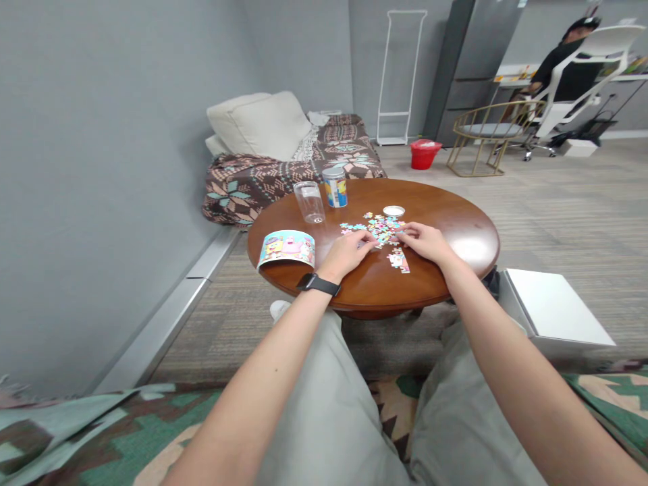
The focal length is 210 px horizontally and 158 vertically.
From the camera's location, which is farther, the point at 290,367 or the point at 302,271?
the point at 302,271

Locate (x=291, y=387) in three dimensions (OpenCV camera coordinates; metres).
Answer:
(-0.036, 0.223, 0.249)

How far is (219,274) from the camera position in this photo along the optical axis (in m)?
1.23

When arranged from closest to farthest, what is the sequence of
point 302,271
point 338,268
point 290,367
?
1. point 290,367
2. point 338,268
3. point 302,271

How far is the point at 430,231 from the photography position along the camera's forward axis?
14.39 inches

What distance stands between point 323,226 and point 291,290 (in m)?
0.26

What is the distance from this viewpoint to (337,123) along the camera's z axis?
2437mm

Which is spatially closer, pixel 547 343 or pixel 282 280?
pixel 282 280

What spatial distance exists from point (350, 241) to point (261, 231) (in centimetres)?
26.9

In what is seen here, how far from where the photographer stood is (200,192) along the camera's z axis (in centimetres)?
129.4

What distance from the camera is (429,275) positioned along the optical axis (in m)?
0.35

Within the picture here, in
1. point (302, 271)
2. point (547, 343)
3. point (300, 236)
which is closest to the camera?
point (302, 271)

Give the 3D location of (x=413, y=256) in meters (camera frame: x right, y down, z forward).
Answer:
(0.176, 0.035, 0.392)

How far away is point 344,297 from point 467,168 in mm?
2345

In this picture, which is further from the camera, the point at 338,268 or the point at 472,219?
the point at 472,219

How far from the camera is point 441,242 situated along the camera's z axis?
13.73 inches

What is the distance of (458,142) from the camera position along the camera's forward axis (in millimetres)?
1954

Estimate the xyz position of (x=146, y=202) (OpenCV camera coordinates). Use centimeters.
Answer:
(-74.0, -22.6, 100.7)

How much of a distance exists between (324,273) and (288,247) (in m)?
0.10

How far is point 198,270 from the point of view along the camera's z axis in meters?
1.19

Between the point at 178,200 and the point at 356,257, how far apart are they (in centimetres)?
112.1

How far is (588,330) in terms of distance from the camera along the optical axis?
0.58 m

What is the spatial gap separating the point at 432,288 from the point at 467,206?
361mm
